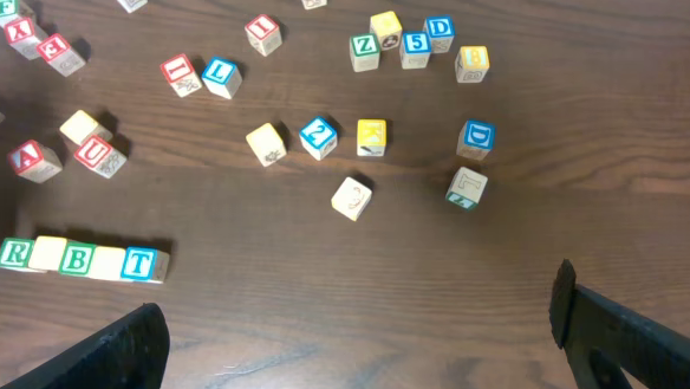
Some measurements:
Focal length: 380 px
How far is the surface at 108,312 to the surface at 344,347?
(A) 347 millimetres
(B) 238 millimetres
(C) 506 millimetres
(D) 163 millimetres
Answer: B
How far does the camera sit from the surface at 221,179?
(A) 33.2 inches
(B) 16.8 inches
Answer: B
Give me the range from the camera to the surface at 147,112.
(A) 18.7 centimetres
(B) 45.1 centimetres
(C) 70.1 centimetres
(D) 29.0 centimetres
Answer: B
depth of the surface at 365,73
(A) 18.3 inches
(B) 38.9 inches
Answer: A
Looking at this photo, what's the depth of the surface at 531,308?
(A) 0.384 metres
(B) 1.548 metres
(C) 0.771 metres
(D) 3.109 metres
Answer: A
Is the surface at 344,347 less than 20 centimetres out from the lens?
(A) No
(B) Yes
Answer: A
